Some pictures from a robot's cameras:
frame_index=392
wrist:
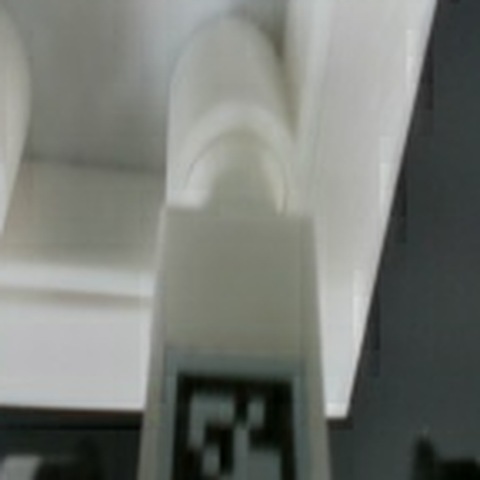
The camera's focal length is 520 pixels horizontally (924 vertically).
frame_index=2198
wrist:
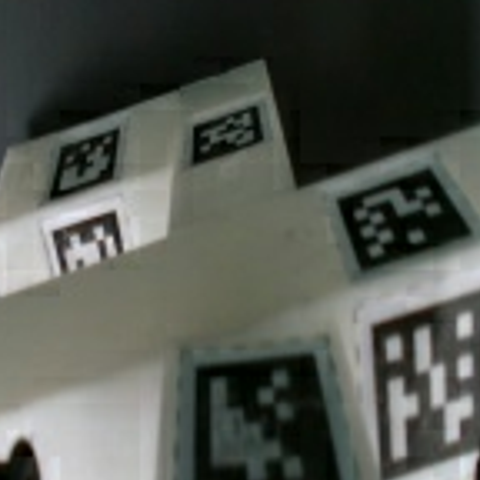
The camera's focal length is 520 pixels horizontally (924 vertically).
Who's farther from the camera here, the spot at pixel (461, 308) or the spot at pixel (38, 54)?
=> the spot at pixel (38, 54)
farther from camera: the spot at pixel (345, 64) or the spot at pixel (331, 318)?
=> the spot at pixel (345, 64)
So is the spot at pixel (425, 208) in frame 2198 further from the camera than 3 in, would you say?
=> yes
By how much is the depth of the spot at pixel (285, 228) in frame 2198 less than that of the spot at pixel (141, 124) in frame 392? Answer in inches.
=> 1.3 in
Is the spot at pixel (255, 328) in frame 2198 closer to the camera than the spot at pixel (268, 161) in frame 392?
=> yes
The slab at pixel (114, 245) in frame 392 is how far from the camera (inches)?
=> ~5.2 in
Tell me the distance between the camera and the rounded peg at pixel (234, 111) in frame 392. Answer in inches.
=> ~4.6 in
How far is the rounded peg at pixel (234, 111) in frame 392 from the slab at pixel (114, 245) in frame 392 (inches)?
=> ~1.5 in
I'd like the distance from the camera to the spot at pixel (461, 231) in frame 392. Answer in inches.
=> ~6.7 in
